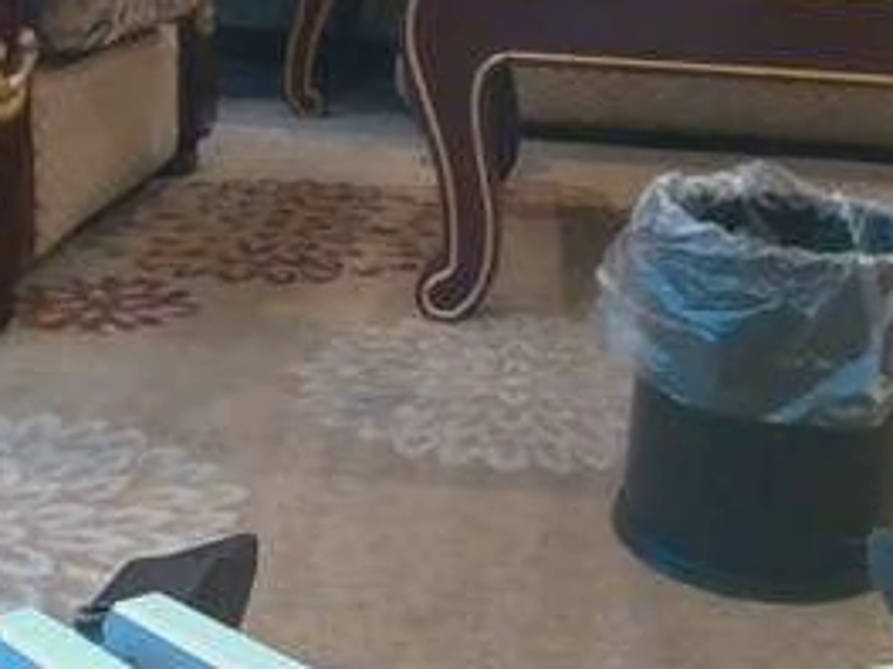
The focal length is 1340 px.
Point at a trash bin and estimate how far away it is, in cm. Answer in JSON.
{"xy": [769, 302], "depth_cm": 92.6}
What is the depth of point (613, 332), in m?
1.02
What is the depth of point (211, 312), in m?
1.56
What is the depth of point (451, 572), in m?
1.00
